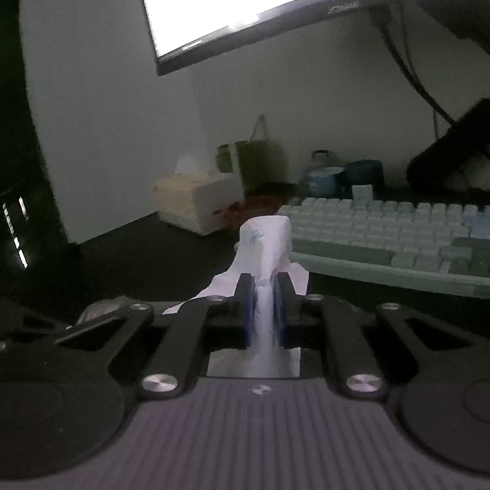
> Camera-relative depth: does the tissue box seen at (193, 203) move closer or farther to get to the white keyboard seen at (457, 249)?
Closer
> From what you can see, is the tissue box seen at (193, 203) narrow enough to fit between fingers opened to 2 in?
No
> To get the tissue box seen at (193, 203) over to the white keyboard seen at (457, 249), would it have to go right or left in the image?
Right
